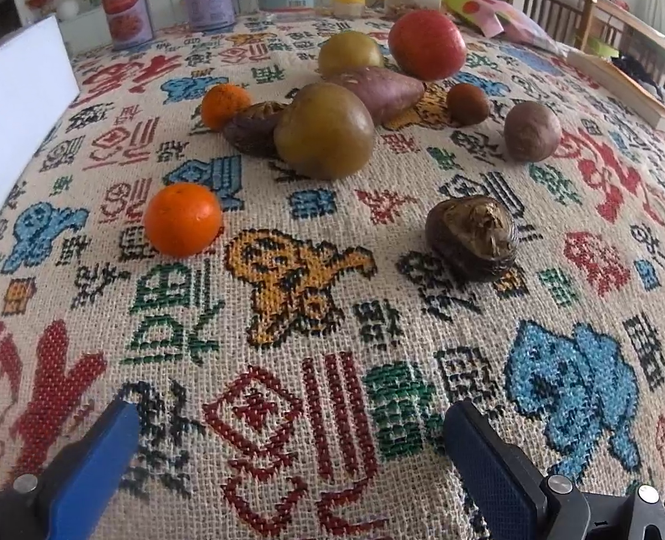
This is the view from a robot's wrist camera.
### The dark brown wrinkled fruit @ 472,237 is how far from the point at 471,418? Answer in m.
0.068 metres

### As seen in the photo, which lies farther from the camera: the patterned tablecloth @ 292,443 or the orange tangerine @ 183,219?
the orange tangerine

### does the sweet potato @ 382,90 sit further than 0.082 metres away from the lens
yes

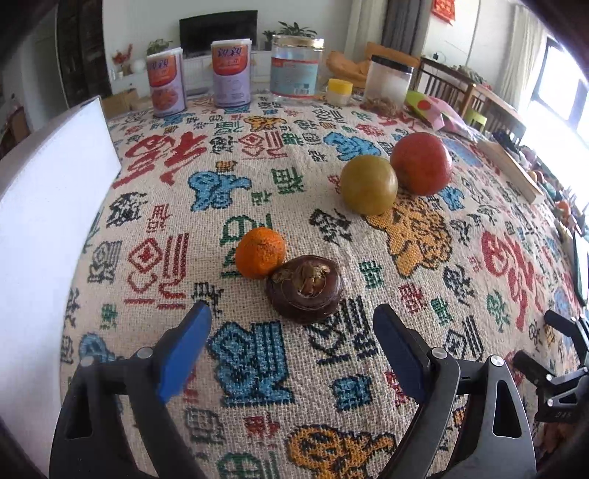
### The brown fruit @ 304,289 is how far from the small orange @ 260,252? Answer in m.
0.032 metres

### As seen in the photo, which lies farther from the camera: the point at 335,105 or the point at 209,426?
the point at 335,105

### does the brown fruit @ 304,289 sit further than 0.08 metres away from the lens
yes

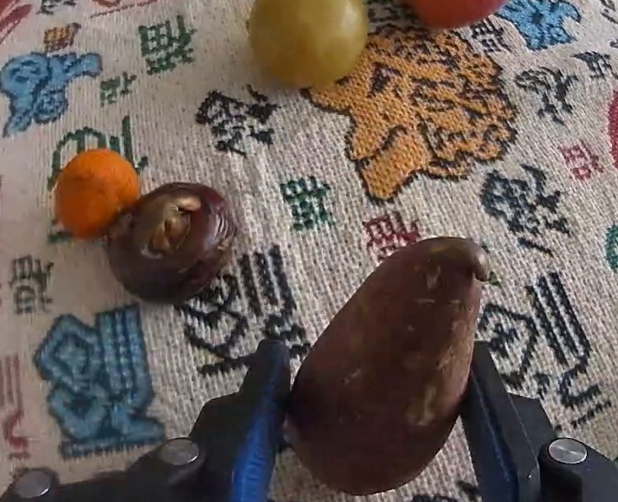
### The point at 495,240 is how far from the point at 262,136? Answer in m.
0.100 metres

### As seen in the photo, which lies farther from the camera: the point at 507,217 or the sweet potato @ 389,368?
the point at 507,217

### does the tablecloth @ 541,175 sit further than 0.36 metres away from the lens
no

